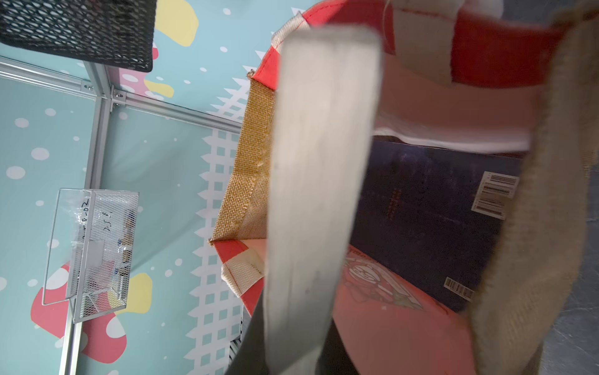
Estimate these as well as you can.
How far into the scene is pixel 208,111, counting from the camera?
a: 2177 mm
b: 708 mm
c: 1242 mm
-> b
How far away from the viewer does pixel 88,111 sit?
a: 113 mm
b: 193 mm
c: 330 mm
d: 562 mm
-> d
I need to know which is nearer the camera, pixel 185,293 or pixel 59,41.
a: pixel 59,41
b: pixel 185,293
-> a
What's the camera depth reading for pixel 91,29?
a: 73 mm
b: 272 mm
c: 141 mm
-> c
How far does the camera sit from pixel 69,149?
a: 1159 mm
b: 538 mm
-> b
I want to know how far pixel 187,304 is from the camera.
a: 683 mm
b: 153 mm
c: 323 mm
-> a
Straight-line distance, pixel 208,111 to pixel 185,293?
a: 68 mm
b: 564 mm
c: 138 mm
d: 279 mm
-> b
What's the straight distance from pixel 59,41 over to pixel 69,149?
a: 4043 mm
b: 2104 mm
c: 1095 mm
d: 570 mm
-> d
